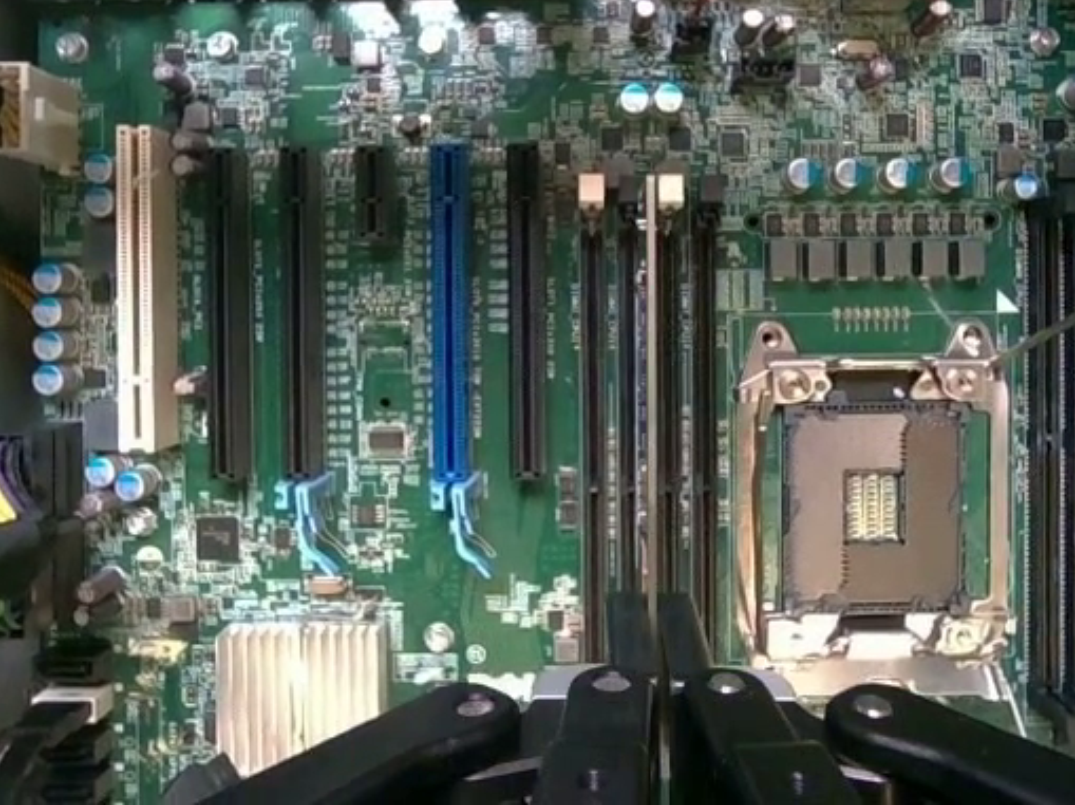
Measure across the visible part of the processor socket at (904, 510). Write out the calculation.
Real span ≈ 7.7 cm
Opposite edges: (733, 510), (1008, 510)
Span in the image = 1008 - 733 = 275 px
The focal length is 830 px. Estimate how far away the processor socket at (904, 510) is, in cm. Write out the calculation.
Distance = focal length * real span / span in the image = 830 * 7.7 / 275 = 23.2 cm
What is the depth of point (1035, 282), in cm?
22.8
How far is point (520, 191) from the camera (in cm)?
22.3
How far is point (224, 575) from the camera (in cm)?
23.1
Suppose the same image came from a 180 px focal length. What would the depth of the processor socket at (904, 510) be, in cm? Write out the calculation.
Distance = focal length * real span / span in the image = 180 * 7.7 / 275 = 5.0 cm
